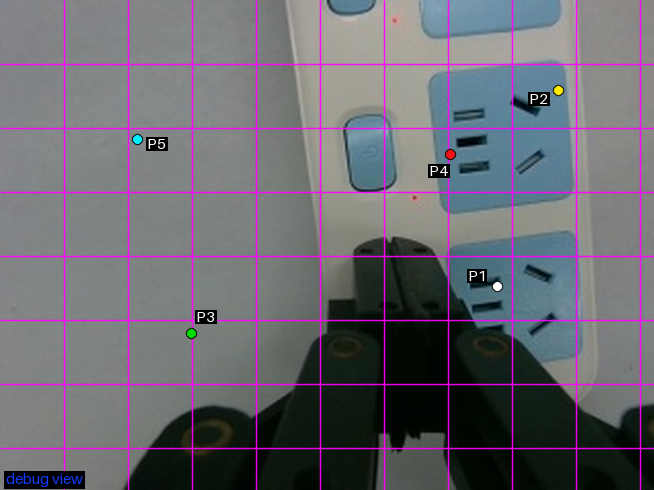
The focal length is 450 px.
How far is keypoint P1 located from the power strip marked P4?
38 millimetres
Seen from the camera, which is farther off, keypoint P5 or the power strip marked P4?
keypoint P5
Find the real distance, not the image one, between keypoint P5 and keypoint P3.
61 millimetres
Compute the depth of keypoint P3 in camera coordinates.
141 millimetres
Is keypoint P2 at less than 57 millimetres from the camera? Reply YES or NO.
NO
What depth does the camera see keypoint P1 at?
118 millimetres
